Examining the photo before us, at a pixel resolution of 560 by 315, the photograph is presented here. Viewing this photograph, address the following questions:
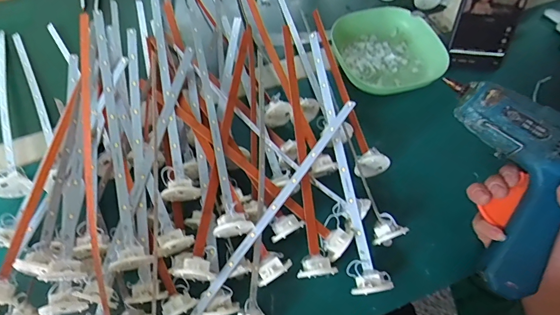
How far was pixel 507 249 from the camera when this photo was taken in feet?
1.192

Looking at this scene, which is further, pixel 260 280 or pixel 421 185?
pixel 421 185

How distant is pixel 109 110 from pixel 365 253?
0.985 feet

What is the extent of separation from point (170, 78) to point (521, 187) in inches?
14.66

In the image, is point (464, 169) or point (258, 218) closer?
point (258, 218)

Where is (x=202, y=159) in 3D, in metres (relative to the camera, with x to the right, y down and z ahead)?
(-0.082, 0.002, 0.390)

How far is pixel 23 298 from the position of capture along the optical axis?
328 millimetres

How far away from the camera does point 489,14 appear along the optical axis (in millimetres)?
508

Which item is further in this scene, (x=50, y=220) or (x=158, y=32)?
(x=158, y=32)

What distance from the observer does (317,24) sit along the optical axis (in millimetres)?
588

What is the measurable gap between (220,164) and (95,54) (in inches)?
7.61

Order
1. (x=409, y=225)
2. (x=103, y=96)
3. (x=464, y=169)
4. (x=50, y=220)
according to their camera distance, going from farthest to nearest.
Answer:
(x=464, y=169) → (x=409, y=225) → (x=103, y=96) → (x=50, y=220)

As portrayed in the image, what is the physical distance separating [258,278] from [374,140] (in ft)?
0.745

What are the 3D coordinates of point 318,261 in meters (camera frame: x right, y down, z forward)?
(0.036, 0.101, 0.366)

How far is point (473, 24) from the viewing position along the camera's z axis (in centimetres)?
52.6

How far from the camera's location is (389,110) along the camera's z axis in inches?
19.52

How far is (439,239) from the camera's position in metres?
0.420

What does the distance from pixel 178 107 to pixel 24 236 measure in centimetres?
20.1

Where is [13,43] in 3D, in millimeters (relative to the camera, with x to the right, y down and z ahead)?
(-397, -170, 529)

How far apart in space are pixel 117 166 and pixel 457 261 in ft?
1.182

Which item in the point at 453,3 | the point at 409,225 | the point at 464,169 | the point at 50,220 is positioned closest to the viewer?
the point at 50,220

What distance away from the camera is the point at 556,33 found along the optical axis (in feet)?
1.950

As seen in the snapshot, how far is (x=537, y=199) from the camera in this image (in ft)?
1.146
